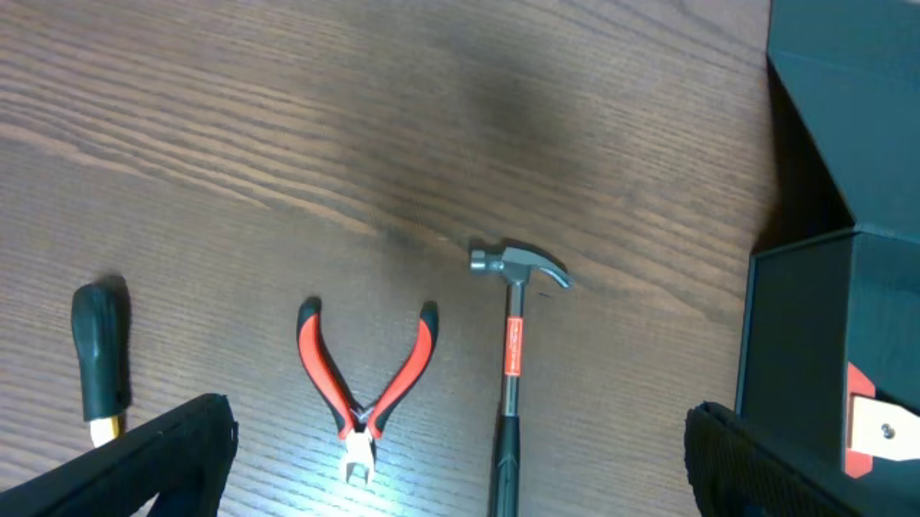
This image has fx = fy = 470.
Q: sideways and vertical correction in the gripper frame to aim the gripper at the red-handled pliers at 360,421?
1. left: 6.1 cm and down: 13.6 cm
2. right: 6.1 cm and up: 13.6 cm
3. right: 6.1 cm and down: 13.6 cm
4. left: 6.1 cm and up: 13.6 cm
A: 1.
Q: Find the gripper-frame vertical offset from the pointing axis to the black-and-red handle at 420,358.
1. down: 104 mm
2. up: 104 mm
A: 1.
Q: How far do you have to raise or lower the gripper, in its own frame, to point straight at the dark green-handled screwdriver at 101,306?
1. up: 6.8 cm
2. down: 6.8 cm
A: 2.
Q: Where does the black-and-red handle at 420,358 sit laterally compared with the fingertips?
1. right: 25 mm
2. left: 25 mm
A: 2.
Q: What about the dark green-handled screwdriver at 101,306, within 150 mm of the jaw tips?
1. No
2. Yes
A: 1.
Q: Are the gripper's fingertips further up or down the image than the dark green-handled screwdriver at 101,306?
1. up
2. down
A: 2.
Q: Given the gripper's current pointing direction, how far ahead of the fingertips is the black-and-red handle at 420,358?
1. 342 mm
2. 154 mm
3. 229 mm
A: 2.
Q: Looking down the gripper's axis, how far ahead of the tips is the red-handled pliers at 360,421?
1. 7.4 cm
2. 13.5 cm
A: 2.
